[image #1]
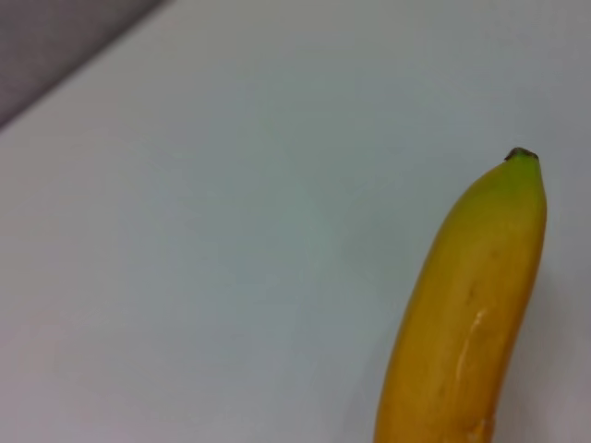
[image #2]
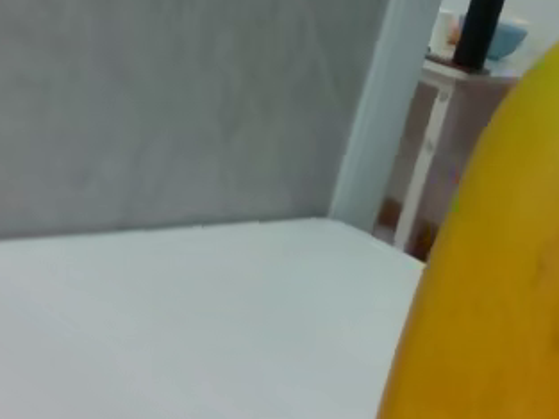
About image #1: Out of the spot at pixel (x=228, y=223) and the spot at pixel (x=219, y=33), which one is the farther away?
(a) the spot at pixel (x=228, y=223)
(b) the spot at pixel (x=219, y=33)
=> b
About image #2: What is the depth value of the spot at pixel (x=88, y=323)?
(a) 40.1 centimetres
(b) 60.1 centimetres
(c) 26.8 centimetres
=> b
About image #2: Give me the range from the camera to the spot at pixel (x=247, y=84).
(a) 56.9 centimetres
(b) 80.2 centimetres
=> b
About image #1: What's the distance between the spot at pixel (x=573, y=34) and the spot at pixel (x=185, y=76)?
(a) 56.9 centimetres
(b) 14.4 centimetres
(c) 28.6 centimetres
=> c
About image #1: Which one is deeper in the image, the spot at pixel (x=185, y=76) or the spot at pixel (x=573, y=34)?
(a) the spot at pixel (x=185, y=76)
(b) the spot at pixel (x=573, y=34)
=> a
